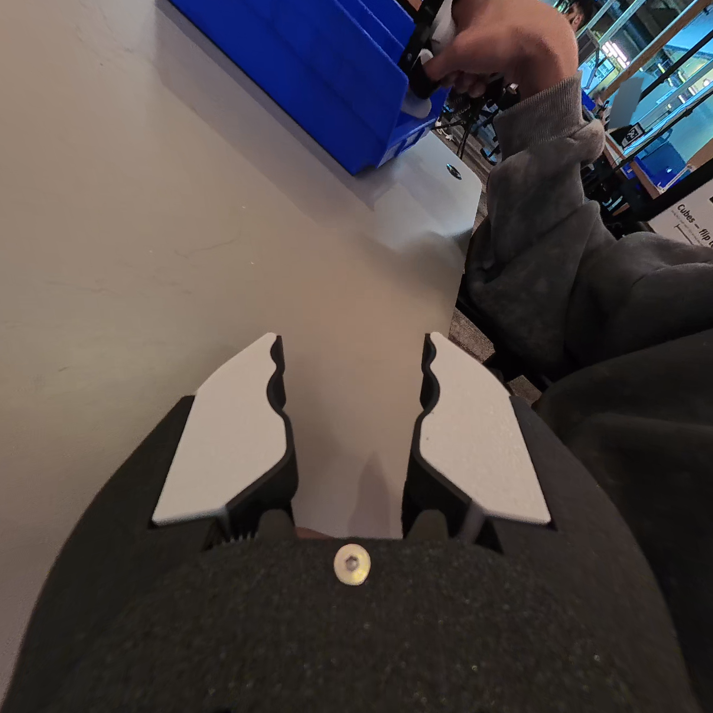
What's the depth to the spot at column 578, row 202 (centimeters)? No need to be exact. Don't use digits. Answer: thirty-two centimetres
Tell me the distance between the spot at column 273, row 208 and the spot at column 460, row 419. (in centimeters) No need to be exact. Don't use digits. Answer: twenty-four centimetres
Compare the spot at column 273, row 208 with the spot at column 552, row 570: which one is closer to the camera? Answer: the spot at column 552, row 570
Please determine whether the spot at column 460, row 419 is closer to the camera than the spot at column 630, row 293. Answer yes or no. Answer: yes
